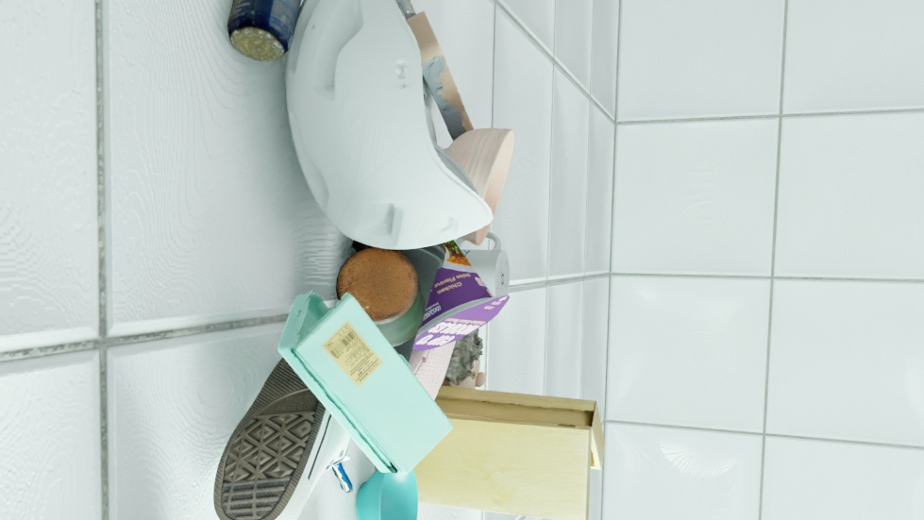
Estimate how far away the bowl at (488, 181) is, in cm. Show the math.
Opposite edges: (479, 128), (479, 245)
Real size ≈ 14.5 cm
Size in pixels = 245 - 128 = 117 px
Focal length ≈ 870 px
Depth = focal length * real size / size in pixels = 870 * 14.5 / 117 = 107.8 cm
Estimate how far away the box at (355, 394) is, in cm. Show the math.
Opposite edges: (294, 298), (426, 456)
Real size ≈ 17.9 cm
Size in pixels = sqrt((426 - 294)^2 + (456 - 298)^2) = 206 px
Depth = focal length * real size / size in pixels = 870 * 17.9 / 206 = 75.6 cm
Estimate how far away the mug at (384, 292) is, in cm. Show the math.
Opposite edges: (344, 260), (417, 327)
Real size ≈ 10.0 cm
Size in pixels = sqrt((417 - 344)^2 + (327 - 260)^2) = 99 px
Depth = focal length * real size / size in pixels = 870 * 10.0 / 99 = 87.9 cm
